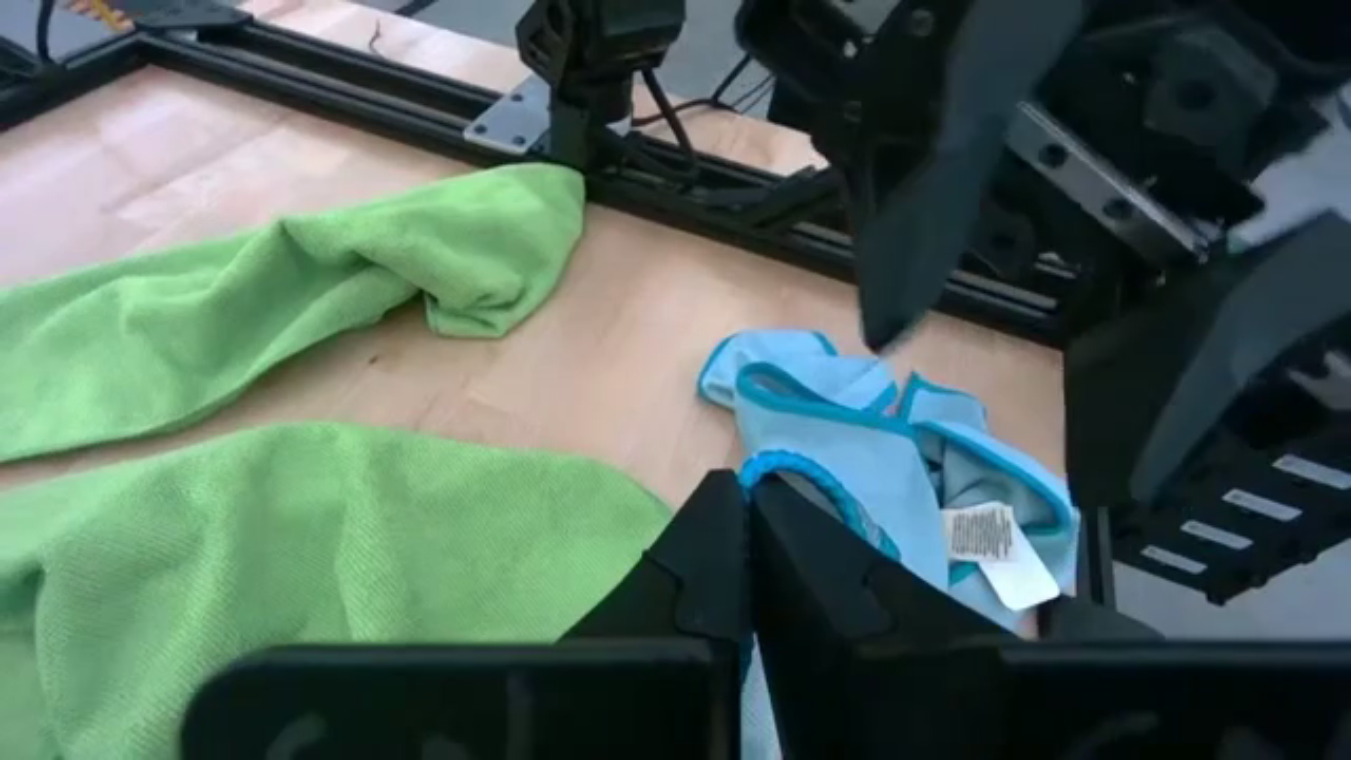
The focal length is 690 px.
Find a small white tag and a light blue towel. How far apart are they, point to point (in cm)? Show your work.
Small white tag: at (978, 526), depth ≈ 31.2 cm
Light blue towel: at (889, 450), depth ≈ 33.2 cm
Gap across the image ≈ 4.8 cm
Depth gap = 33.2 − 31.2 = 2.0 cm
Total distance = √(gap across the image² + depth gap²) = √(4.8² + 2.0²) = 5.2 cm
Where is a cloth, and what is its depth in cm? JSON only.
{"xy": [142, 336], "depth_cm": 33.7}
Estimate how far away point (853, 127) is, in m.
0.16
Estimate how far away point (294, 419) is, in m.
0.34
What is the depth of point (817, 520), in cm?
8.6
